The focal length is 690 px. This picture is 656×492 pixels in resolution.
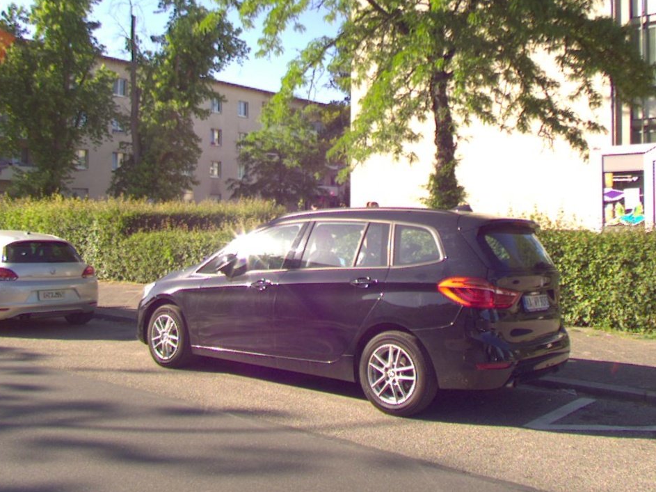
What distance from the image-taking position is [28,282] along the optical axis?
30.0 feet

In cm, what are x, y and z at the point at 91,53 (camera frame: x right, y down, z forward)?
(-1440, -1139, 4098)

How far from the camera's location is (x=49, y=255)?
9398 millimetres

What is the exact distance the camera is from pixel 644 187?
1066cm

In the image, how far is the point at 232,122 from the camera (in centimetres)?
6064

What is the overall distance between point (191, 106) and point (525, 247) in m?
30.8

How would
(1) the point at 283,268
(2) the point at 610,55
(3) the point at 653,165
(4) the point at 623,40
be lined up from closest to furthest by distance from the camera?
(1) the point at 283,268, (3) the point at 653,165, (4) the point at 623,40, (2) the point at 610,55

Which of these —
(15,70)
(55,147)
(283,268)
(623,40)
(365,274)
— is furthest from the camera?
(55,147)

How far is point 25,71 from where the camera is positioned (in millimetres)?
36520

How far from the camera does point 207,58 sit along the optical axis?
114 ft

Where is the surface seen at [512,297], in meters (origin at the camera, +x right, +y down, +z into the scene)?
(1.35, 0.36, 5.20)

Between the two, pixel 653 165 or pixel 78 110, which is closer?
pixel 653 165

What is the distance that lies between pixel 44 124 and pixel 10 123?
1.84 metres

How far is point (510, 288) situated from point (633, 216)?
6420 mm

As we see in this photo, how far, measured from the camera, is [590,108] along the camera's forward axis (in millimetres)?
18944

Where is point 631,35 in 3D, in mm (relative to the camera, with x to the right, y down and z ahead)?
(5879, -3972, 13465)

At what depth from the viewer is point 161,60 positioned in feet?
120

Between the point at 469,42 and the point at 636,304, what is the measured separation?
192 inches

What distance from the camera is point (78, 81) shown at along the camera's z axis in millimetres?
40699

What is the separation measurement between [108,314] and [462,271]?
7462 millimetres

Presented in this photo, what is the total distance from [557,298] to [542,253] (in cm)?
45

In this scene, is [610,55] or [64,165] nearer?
[610,55]

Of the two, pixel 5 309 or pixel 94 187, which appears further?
pixel 94 187
